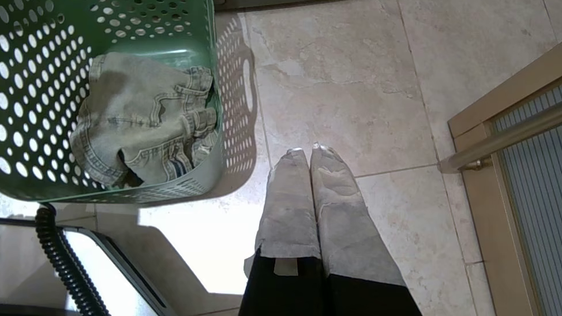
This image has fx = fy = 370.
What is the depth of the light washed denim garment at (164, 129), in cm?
60.8
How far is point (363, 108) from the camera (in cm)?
73.6
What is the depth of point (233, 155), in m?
0.715
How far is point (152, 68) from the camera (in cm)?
65.4
